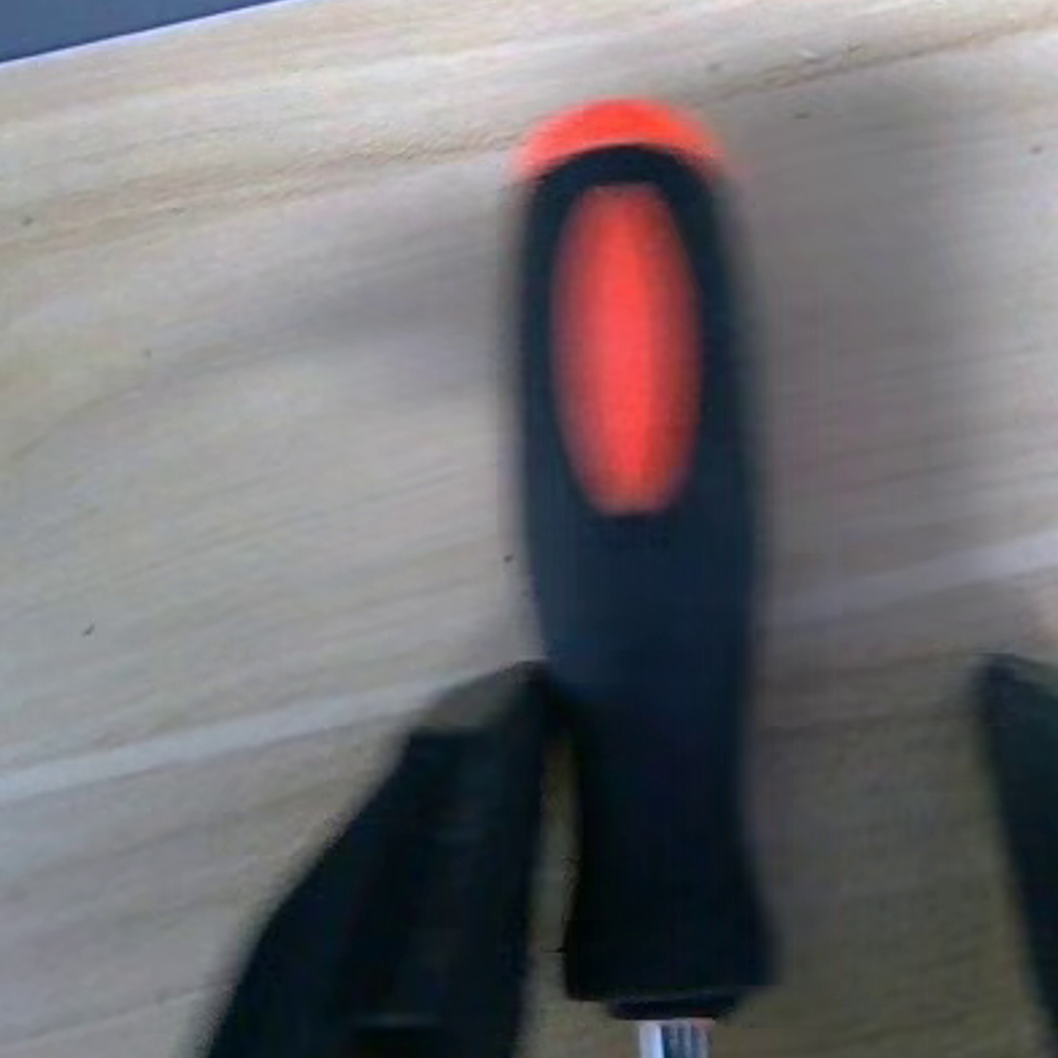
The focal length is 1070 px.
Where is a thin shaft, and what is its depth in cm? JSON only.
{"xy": [673, 1048], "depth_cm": 9.1}
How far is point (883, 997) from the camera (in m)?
0.10
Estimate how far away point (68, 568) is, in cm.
11.4
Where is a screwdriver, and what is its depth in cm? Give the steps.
Pixel: (635, 433)
Edges: (552, 677), (749, 667)
Size in pixels = √((749 - 552)² + (677 - 667)²) = 197 px
Real size ≈ 1.8 cm
Distance from the camera = focal length × real size / size in pixels = 1070 × 1.8 / 197 = 9.8 cm
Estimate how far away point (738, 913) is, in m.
0.09
